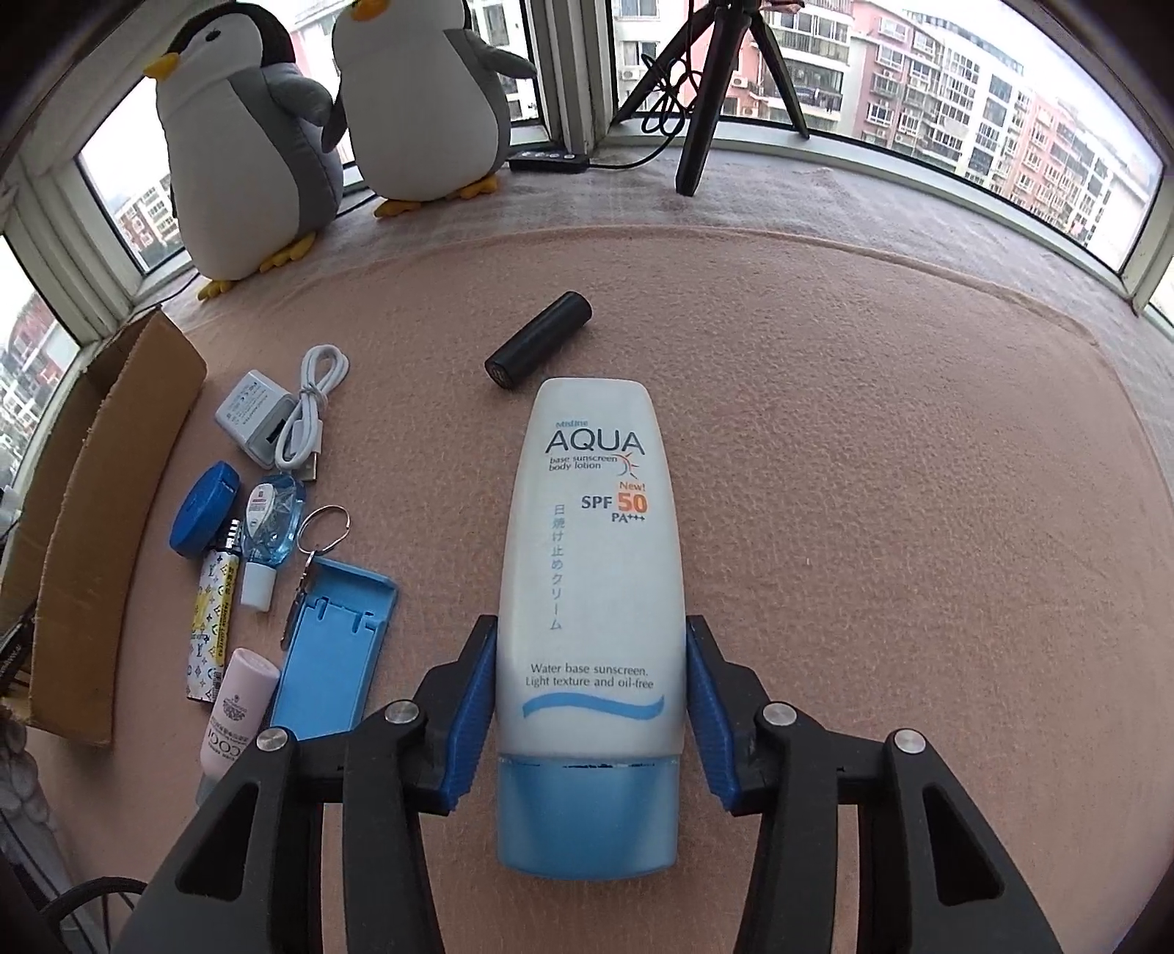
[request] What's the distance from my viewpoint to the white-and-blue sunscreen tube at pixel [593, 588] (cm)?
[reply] 10.4
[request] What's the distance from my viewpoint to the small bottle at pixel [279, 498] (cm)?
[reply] 14.8
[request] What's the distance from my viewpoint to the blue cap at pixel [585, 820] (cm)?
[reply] 8.0
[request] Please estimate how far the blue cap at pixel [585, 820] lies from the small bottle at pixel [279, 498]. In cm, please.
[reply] 15.6
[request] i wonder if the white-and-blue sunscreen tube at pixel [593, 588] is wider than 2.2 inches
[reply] No
